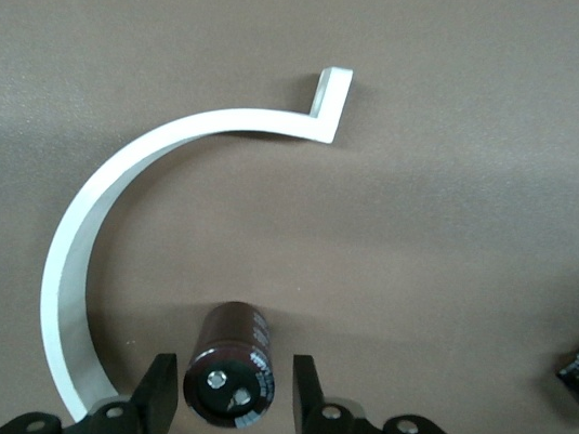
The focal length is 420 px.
Image question: is the white curved clamp up or down from the capacitor?
Answer: Up.
Horizontal direction for moving the capacitor to the white curved clamp? (left/right)
Answer: Left.
I'm curious, is the capacitor narrower than 1.4 centimetres? Reply YES or NO.
Answer: NO.
